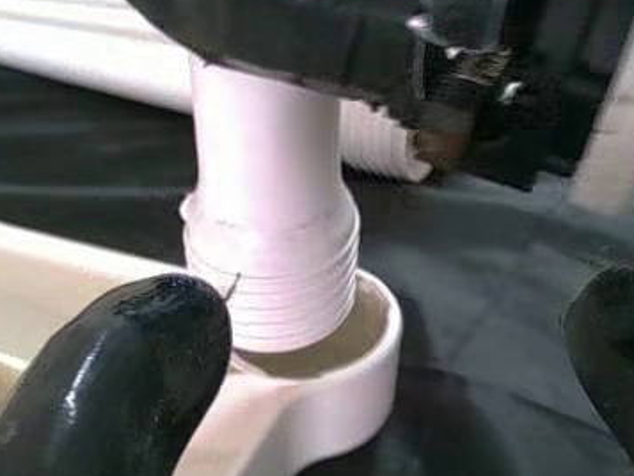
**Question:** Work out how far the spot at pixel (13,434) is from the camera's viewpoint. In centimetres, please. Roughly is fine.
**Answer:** 6 centimetres

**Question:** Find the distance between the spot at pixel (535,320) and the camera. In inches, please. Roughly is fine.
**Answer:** 11 inches

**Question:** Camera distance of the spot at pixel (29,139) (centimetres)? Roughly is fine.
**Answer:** 37 centimetres

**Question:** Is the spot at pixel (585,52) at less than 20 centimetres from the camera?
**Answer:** yes

